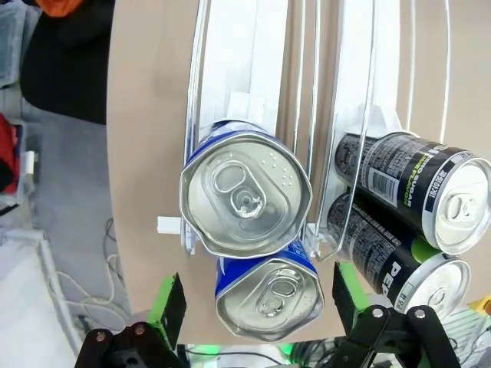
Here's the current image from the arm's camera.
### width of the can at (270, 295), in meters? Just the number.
0.049

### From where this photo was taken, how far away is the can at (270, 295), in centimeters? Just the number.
12.1

